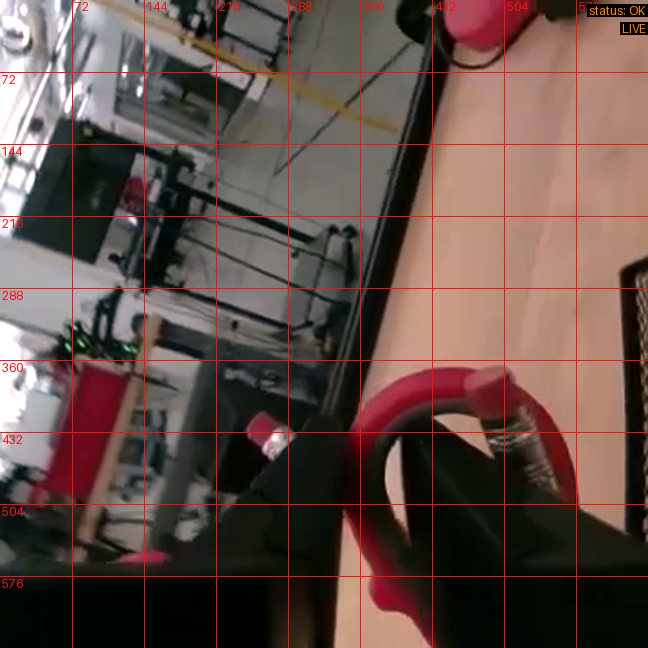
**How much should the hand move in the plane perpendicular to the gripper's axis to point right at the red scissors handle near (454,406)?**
1.4 cm right; 1.0 cm up

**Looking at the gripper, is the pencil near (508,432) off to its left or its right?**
right

